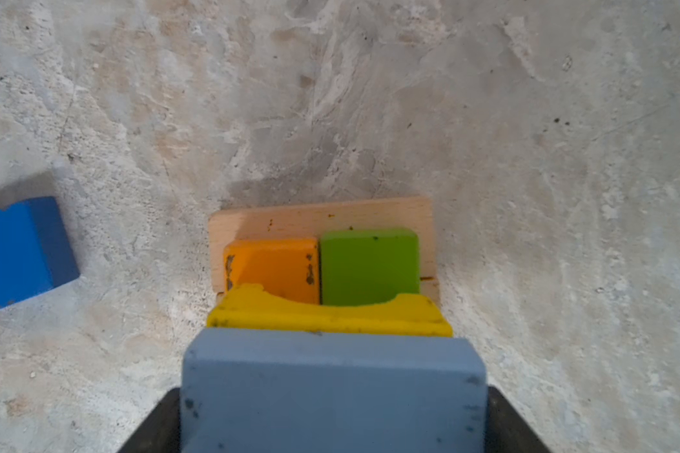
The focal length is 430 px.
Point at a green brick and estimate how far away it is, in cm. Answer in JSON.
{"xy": [370, 267], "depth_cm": 13.0}
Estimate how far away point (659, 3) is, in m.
0.160
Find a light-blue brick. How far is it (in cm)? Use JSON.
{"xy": [332, 423], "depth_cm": 8.4}
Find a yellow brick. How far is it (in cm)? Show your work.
Pixel: (331, 317)
Endpoints: (218, 304), (441, 315)
Span in the image = √((441 - 218)² + (315 - 304)²) = 223 px
Real span ≈ 5.7 cm
Depth = focal length · real span / span in the image = 430 · 5.7 / 223 = 11.0 cm
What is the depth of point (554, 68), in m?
0.160
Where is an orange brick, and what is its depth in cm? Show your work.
Pixel: (270, 270)
Endpoints: (225, 271), (318, 271)
Span in the image = 318 - 225 = 93 px
Real span ≈ 2.8 cm
Depth = focal length · real span / span in the image = 430 · 2.8 / 93 = 12.9 cm
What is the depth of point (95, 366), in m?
0.160
